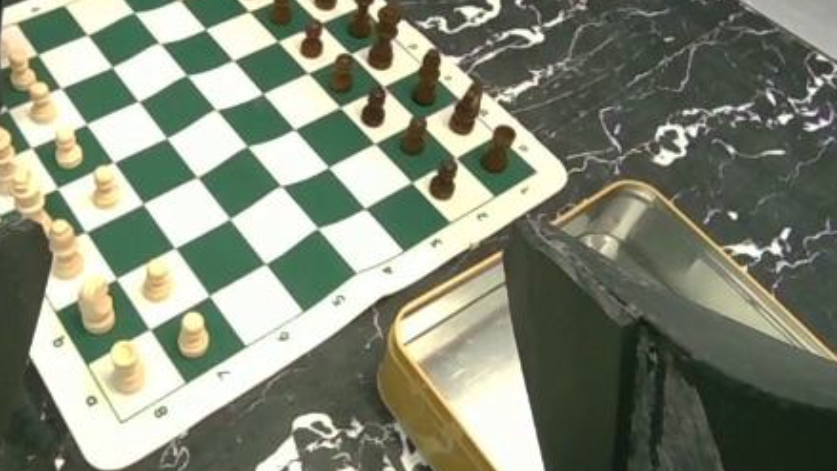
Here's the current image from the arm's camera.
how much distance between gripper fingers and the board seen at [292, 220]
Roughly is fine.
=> ~34 centimetres
